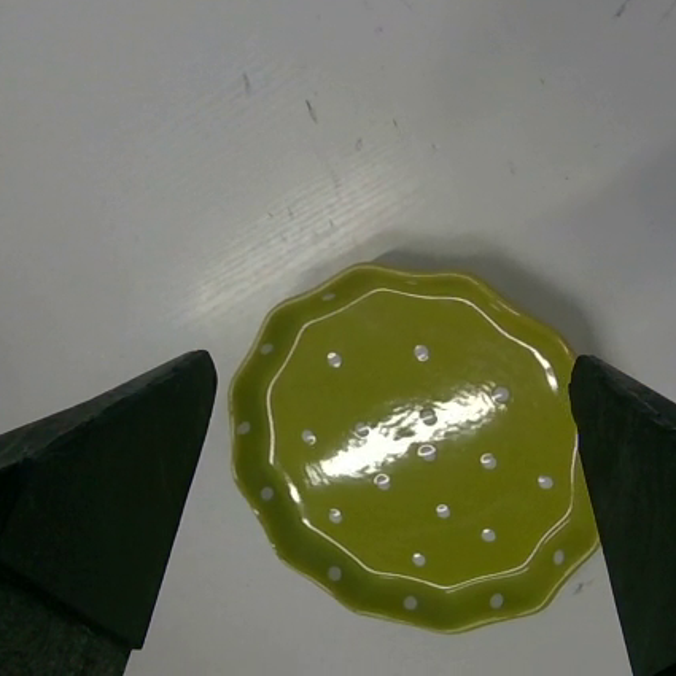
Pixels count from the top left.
(1) The yellow-green plate at (x=423, y=462): still ahead of the fingertips after they advance 9 centimetres in the direction they face? True or false?
Solution: false
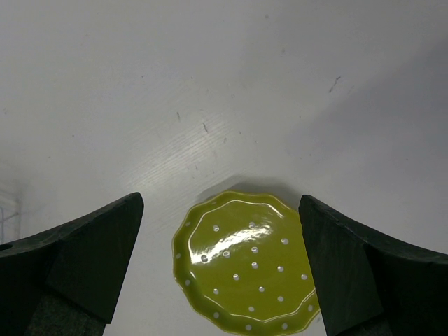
(2) The yellow-green plate at (x=248, y=273): still ahead of the fingertips after they advance 2 centimetres in the direction they face? True or false?
Solution: true
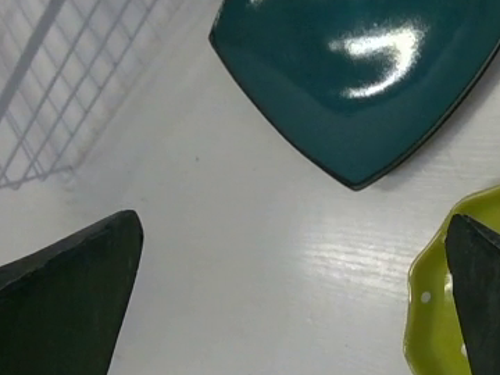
(3) The teal plate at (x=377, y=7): still ahead of the fingertips after they advance 8 centimetres in the direction they face? True or false?
Solution: true
